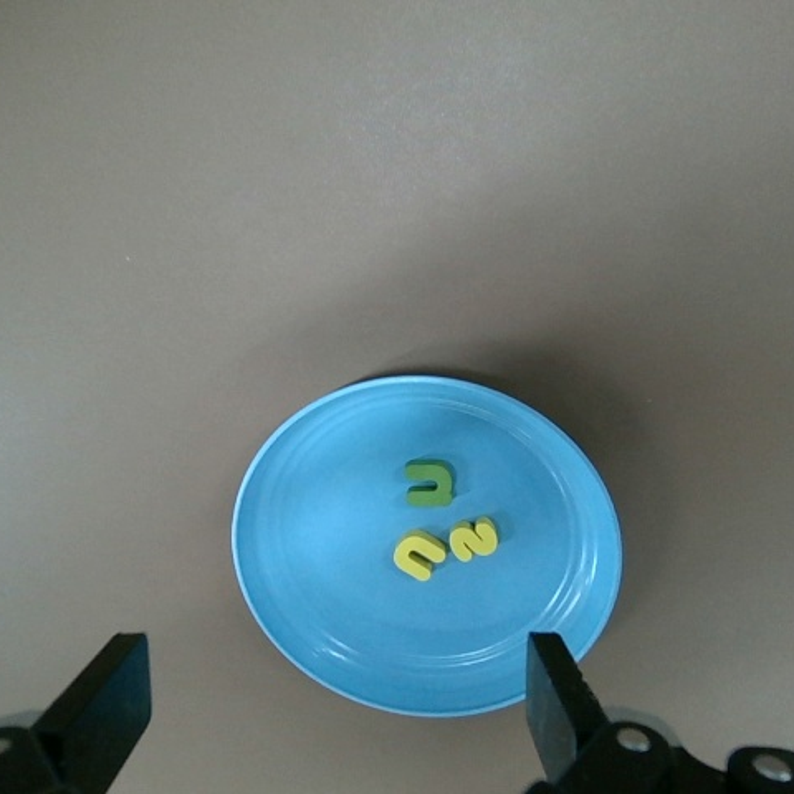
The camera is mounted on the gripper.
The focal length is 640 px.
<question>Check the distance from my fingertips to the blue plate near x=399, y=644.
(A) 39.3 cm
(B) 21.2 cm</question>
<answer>B</answer>
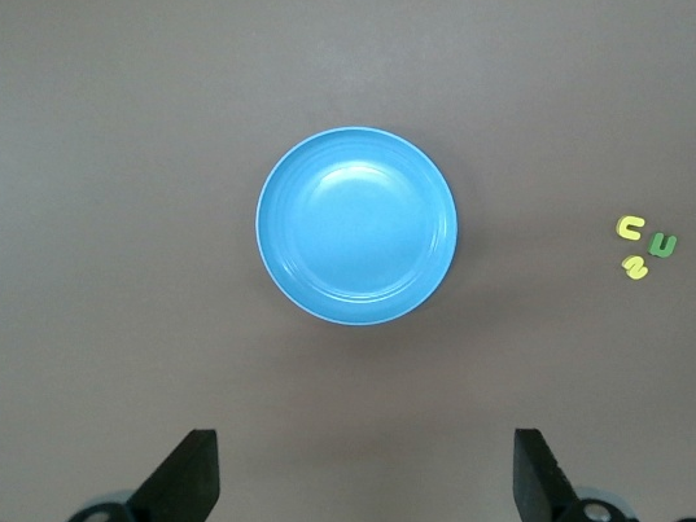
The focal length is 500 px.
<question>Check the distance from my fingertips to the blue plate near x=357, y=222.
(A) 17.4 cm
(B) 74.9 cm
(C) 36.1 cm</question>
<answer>C</answer>
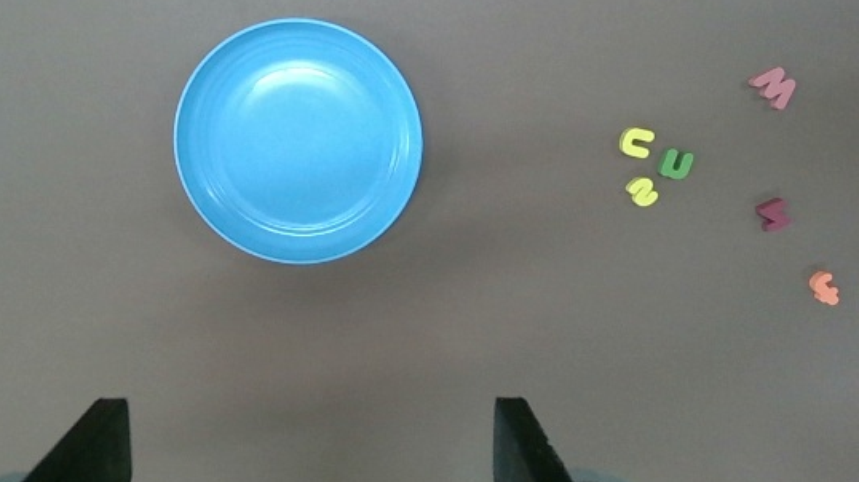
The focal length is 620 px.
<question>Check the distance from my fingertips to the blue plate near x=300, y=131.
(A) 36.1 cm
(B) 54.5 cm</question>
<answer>A</answer>
